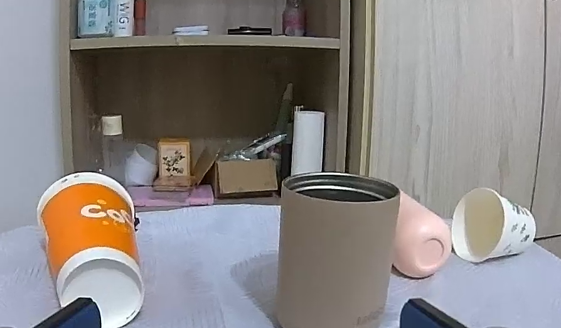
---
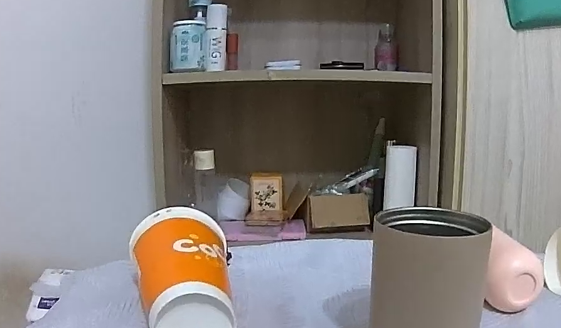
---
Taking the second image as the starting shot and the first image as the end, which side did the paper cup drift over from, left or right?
right
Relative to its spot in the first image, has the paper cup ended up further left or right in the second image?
right
